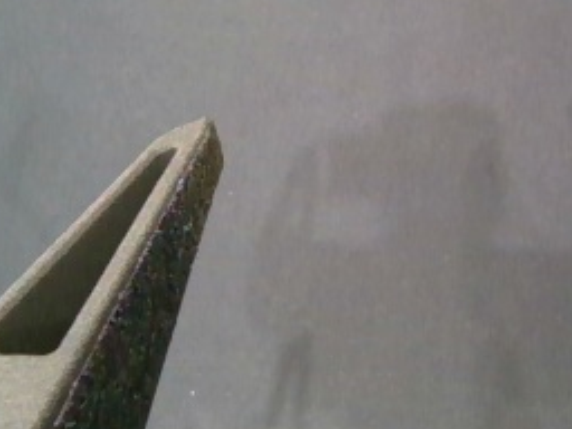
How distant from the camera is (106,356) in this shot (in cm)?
8.7

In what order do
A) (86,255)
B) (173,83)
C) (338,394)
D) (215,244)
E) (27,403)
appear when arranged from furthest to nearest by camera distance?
1. (173,83)
2. (215,244)
3. (338,394)
4. (86,255)
5. (27,403)

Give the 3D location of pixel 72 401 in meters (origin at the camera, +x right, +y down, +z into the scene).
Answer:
(-0.021, 0.019, 0.080)

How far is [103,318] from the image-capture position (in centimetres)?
8.7

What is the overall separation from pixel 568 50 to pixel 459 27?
41mm

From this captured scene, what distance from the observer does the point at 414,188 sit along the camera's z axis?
9.55 inches

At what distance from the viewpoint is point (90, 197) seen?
0.263 m

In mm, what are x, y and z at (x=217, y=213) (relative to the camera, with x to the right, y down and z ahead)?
(-21, -1, 253)

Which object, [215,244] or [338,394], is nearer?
[338,394]

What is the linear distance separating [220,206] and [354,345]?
0.215ft

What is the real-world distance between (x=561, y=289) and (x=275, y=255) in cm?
9.3

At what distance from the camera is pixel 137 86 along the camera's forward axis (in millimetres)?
275

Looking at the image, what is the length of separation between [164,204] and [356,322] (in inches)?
5.43

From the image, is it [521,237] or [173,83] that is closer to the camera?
[521,237]

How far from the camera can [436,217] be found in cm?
23.8

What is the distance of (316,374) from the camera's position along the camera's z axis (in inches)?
9.03

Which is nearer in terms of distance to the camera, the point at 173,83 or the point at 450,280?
the point at 450,280

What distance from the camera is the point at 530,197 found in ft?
0.766

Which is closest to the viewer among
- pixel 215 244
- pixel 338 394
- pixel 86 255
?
pixel 86 255

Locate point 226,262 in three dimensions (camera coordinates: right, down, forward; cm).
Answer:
(-1.8, 1.5, 24.7)

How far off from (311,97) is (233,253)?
6.2 centimetres

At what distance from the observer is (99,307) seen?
0.289 ft

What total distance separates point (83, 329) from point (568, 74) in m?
0.211
